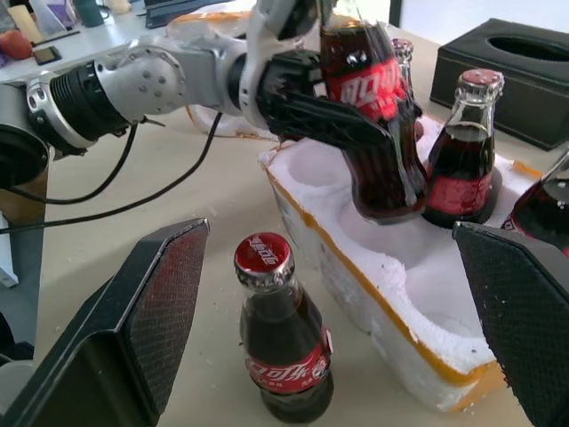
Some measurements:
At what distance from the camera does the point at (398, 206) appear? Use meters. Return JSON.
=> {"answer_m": 0.25}
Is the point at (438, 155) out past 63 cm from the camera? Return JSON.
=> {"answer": false}
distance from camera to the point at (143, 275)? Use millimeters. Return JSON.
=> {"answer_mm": 66}
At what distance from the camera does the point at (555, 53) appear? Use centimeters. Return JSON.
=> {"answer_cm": 46}
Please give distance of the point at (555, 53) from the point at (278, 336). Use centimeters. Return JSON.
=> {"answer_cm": 53}
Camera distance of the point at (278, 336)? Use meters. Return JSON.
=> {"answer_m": 0.19}
